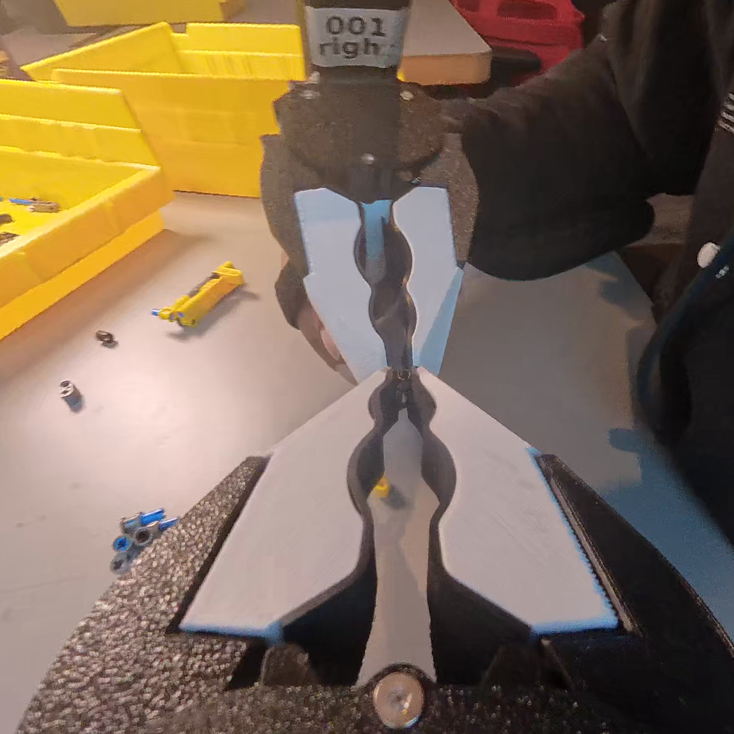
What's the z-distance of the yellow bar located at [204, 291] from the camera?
0.333 m
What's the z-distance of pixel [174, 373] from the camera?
0.296 m
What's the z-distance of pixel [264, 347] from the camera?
0.307 m
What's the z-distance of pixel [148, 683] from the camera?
0.055 m
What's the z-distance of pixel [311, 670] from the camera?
0.055 m
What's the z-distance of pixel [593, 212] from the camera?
0.347 m
